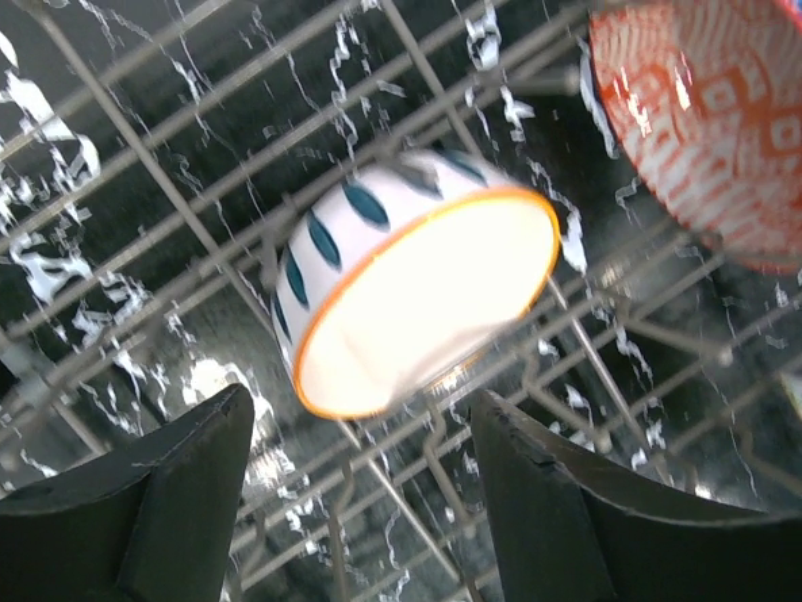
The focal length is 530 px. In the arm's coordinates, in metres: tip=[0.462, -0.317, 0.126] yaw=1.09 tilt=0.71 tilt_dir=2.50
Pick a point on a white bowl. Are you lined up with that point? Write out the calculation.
White bowl: at (403, 271)
Spot straight below the gripper: (345, 351)
Gap right in the image ≈ 0.020 m
Gap up in the image ≈ 0.032 m
Image right, in the arm's axes = (cos(yaw), sin(yaw)) = (cos(1.09), sin(1.09)) = (0.462, 0.887)
Image up, in the arm's axes = (-sin(yaw), cos(yaw)) = (-0.887, 0.462)
Move = gap right × image right + gap up × image up = 0.020 × (0.462, 0.887) + 0.032 × (-0.887, 0.462) = (-0.019, 0.033) m
Target = tip + move = (0.462, -0.317) + (-0.019, 0.033) = (0.443, -0.284) m
Length of the move = √((-0.019)² + 0.033²) = 0.038 m
Lined up (within 0.02 m)? 0.038 ≥ 0.02, so no
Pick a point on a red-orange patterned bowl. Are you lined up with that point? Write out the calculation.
Red-orange patterned bowl: at (698, 77)
Spot straight below the gripper: (345, 351)
Gap right in the image ≈ 0.136 m
Gap up in the image ≈ 0.108 m
Image right, in the arm's axes = (cos(yaw), sin(yaw)) = (cos(1.09), sin(1.09)) = (0.462, 0.887)
Image up, in the arm's axes = (-sin(yaw), cos(yaw)) = (-0.887, 0.462)
Move = gap right × image right + gap up × image up = 0.136 × (0.462, 0.887) + 0.108 × (-0.887, 0.462) = (-0.033, 0.171) m
Target = tip + move = (0.462, -0.317) + (-0.033, 0.171) = (0.429, -0.146) m
Length of the move = √((-0.033)² + 0.171²) = 0.174 m
Lined up (within 0.02 m)? 0.174 ≥ 0.02, so no
